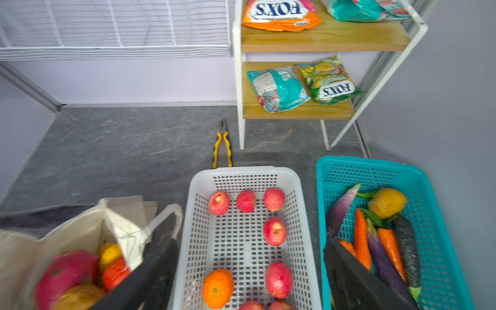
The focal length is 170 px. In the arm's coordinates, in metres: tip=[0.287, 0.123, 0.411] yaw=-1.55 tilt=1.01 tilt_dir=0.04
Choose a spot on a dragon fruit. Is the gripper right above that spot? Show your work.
Dragon fruit: at (73, 269)
Spot straight below the gripper: (254, 258)
Gap right in the image ≈ -0.349 m
Gap up in the image ≈ -0.015 m
Image right, in the arm's axes = (cos(yaw), sin(yaw)) = (cos(-1.55), sin(-1.55)) = (0.021, -1.000)
Image up, in the arm's axes = (-sin(yaw), cos(yaw)) = (1.000, 0.021)
Move = gap right * image right + gap up * image up = -0.349 * (0.021, -1.000) + (-0.015) * (1.000, 0.021) = (-0.022, 0.349) m
Target = tip + move = (0.287, 0.123) + (-0.022, 0.349) = (0.265, 0.472) m
Distance to move = sqrt((-0.022)^2 + 0.349^2) = 0.350 m
Lined up (within 0.02 m)? 0.350 >= 0.02, so no
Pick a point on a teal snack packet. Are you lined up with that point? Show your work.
Teal snack packet: at (279, 89)
Spot straight below the gripper: (254, 258)
Gap right in the image ≈ 0.070 m
Gap up in the image ≈ 0.333 m
Image right, in the arm's axes = (cos(yaw), sin(yaw)) = (cos(-1.55), sin(-1.55)) = (0.021, -1.000)
Image up, in the arm's axes = (-sin(yaw), cos(yaw)) = (1.000, 0.021)
Move = gap right * image right + gap up * image up = 0.070 * (0.021, -1.000) + 0.333 * (1.000, 0.021) = (0.334, -0.063) m
Target = tip + move = (0.287, 0.123) + (0.334, -0.063) = (0.621, 0.060) m
Distance to move = sqrt(0.334^2 + (-0.063)^2) = 0.340 m
Lined up (within 0.02 m)? 0.340 >= 0.02, so no
